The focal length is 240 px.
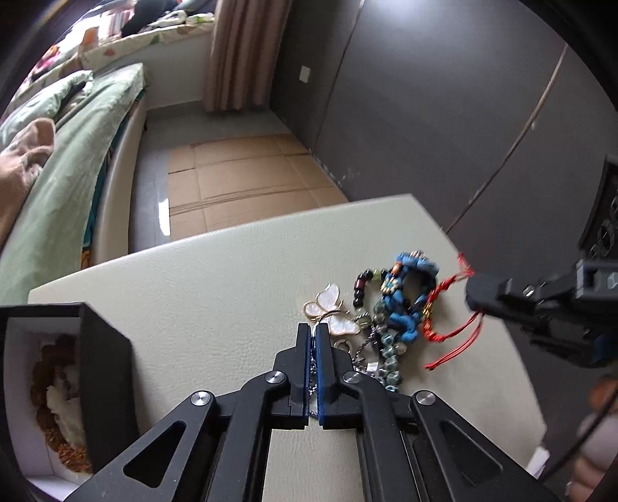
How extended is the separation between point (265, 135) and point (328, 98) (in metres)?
0.427

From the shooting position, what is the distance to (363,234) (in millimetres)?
213

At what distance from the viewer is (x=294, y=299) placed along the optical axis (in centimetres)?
16.5

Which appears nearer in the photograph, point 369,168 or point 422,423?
point 422,423

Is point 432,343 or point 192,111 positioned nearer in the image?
point 432,343

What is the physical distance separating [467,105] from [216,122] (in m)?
1.264

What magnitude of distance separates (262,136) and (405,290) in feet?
3.978

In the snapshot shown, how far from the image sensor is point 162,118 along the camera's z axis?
1.075 metres

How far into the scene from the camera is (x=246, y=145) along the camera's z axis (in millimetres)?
1030

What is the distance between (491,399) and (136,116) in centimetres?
131.0

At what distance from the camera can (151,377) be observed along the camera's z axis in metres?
0.111

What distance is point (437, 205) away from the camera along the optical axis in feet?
1.921

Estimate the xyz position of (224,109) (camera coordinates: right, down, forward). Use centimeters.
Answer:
(-51.8, -95.6, 112.9)

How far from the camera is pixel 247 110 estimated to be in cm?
127.0

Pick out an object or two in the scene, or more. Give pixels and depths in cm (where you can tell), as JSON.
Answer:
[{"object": "metal ring", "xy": [342, 345]}, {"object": "brown seed bracelet", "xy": [46, 371]}, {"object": "silver ball chain", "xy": [314, 380]}, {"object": "white butterfly pendant", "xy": [332, 311], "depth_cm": 16.2}, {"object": "blue braided bracelet", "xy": [406, 297]}, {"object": "dark bead bracelet", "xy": [363, 286]}]

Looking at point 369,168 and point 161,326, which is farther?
point 369,168

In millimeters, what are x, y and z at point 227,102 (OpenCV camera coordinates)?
(-496, -987, 1098)

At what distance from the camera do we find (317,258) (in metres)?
0.187
